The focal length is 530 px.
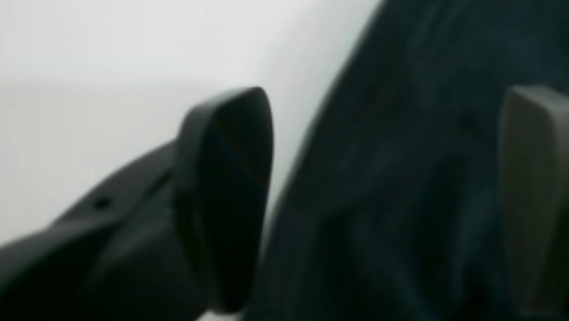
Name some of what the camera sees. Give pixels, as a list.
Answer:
- t-shirt [448, 186]

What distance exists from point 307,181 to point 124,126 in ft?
0.17

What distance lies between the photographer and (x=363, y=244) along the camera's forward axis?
13.4 centimetres

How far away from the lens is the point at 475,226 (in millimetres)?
134

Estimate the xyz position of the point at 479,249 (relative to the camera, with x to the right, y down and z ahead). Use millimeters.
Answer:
(52, 24, 134)

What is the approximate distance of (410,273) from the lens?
0.13 metres

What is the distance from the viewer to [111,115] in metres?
0.15

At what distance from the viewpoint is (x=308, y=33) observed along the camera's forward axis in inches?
6.08

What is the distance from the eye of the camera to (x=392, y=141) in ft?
0.45

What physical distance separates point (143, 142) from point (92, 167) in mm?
14

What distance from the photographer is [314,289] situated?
0.441 ft

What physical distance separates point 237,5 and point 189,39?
0.02 m

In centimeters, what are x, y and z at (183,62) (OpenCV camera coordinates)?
(-2.6, -2.7, 15.3)

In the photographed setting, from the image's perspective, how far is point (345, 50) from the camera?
0.15m
